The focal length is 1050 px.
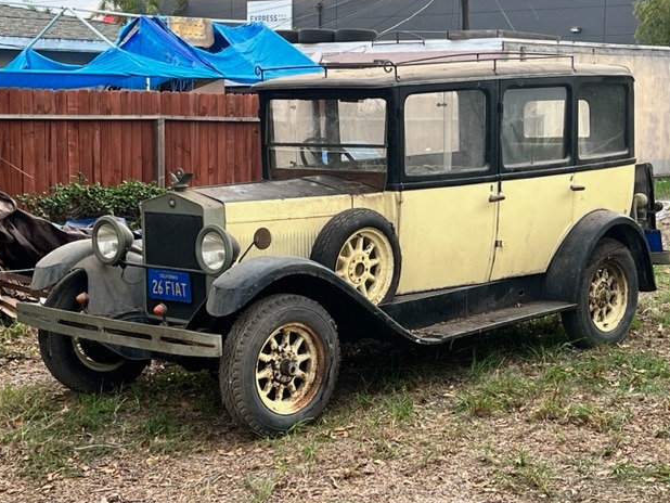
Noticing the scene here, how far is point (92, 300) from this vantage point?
6.13 m

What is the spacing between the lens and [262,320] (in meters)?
5.45

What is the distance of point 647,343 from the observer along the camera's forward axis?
7588mm

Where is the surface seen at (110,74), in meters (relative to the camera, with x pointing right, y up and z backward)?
(-2.90, 2.29, -13.57)

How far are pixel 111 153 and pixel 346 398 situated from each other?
6424 millimetres

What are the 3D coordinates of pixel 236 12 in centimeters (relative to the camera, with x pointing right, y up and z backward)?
(-378, 921, -4052)

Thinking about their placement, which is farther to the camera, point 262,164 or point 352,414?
point 262,164

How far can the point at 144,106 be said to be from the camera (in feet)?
39.7

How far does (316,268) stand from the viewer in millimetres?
5571

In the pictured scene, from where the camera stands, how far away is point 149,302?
241 inches

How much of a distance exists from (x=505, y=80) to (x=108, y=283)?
2.84 metres

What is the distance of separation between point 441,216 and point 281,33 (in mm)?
17914

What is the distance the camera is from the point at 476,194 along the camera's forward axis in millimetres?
6731

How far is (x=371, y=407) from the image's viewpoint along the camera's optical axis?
6.03 metres

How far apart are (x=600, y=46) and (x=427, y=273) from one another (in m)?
16.2

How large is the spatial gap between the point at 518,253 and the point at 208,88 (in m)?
10.7

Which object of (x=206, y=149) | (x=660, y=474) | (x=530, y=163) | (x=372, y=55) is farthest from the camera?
(x=372, y=55)

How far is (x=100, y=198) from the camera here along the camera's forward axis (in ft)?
36.1

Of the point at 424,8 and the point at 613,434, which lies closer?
the point at 613,434

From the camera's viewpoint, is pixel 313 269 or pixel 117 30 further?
pixel 117 30

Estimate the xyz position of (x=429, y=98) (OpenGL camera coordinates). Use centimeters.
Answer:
(59, 95, -651)

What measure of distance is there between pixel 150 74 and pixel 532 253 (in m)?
7.84

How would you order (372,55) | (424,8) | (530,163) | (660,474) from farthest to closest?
1. (424,8)
2. (372,55)
3. (530,163)
4. (660,474)
